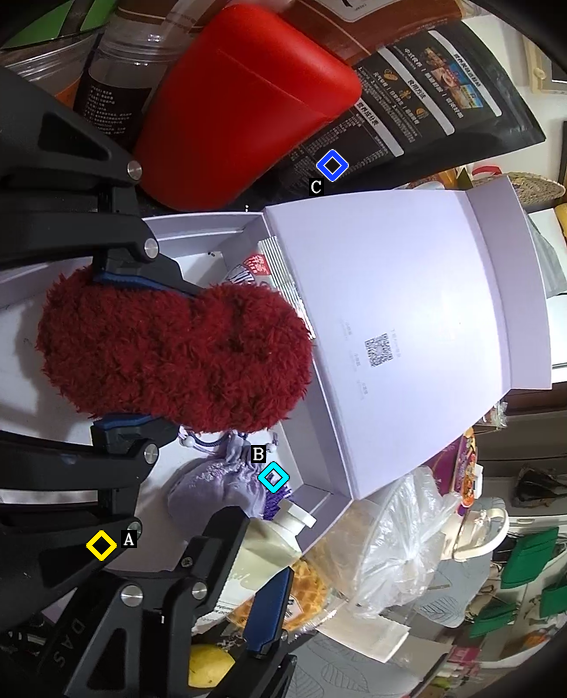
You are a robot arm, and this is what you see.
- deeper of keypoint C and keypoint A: keypoint C
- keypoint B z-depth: 19.9cm
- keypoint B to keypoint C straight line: 25.9cm
